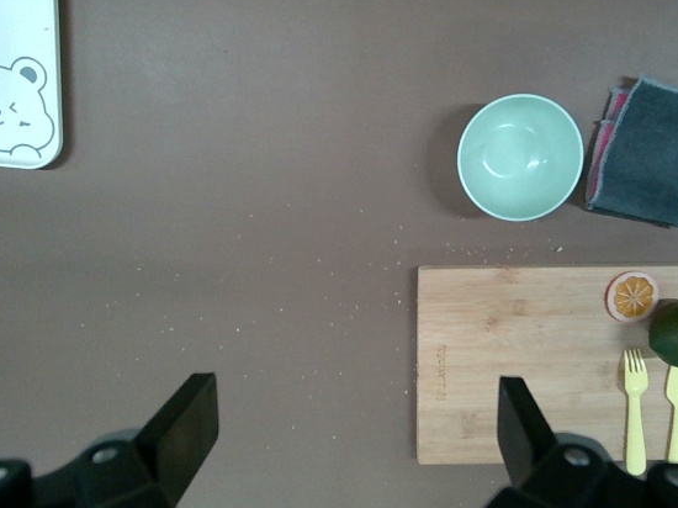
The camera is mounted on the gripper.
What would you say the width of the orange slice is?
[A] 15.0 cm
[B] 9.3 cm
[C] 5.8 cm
C
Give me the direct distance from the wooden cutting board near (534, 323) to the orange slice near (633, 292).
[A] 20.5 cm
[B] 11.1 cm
B
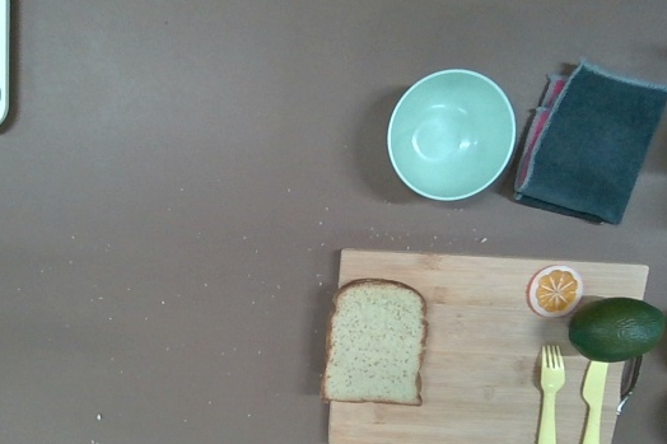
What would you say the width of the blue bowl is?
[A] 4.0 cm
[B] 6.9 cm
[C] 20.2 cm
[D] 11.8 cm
D
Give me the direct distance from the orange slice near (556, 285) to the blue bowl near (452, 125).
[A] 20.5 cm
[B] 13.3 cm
A
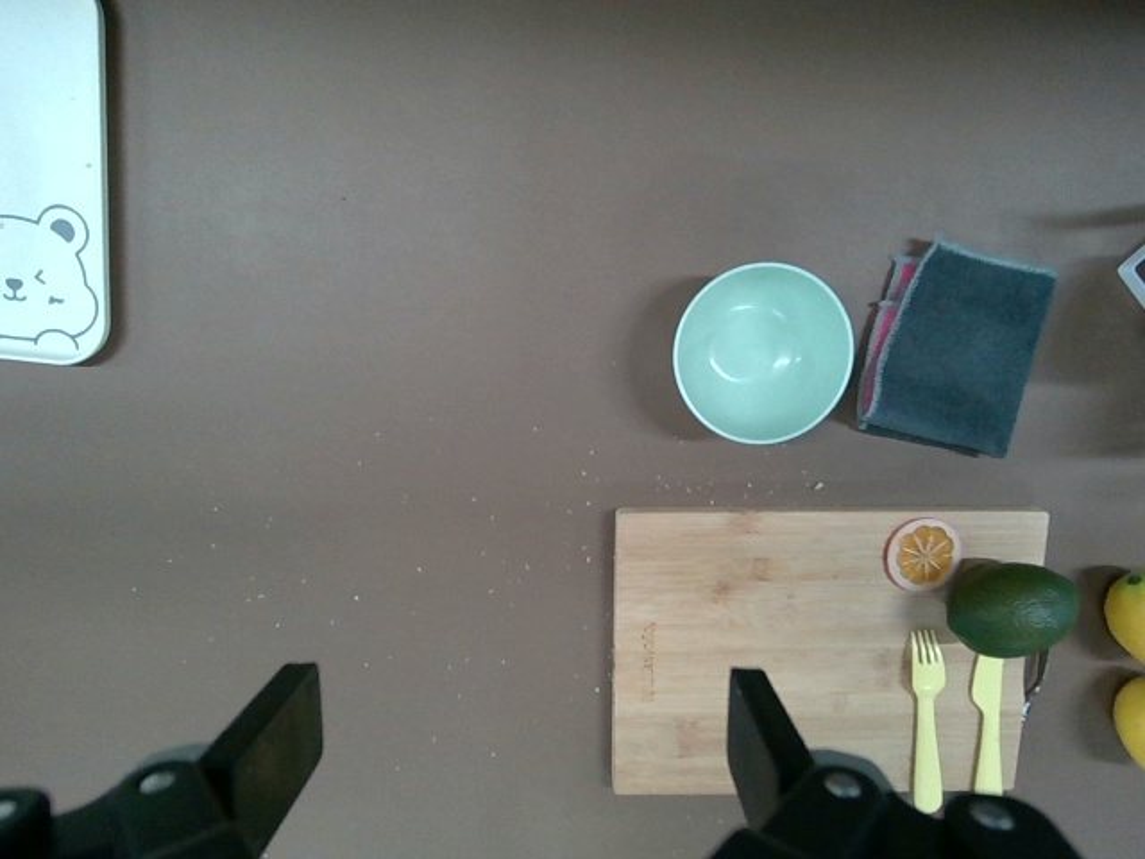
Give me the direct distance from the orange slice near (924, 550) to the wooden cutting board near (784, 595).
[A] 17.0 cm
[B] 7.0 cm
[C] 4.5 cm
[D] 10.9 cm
D
